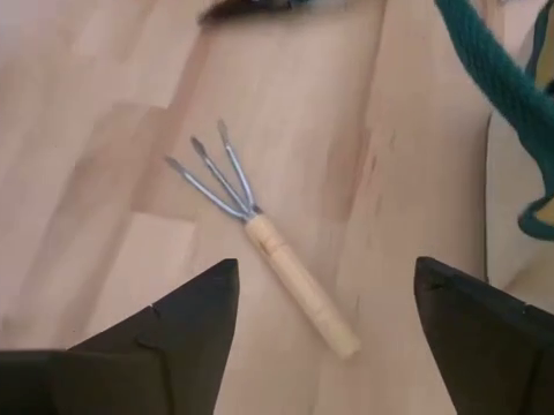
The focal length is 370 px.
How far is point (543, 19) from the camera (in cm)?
16.8
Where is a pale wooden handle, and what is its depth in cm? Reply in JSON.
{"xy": [302, 286], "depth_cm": 20.3}
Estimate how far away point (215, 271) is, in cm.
9.2
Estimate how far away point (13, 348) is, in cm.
21.1
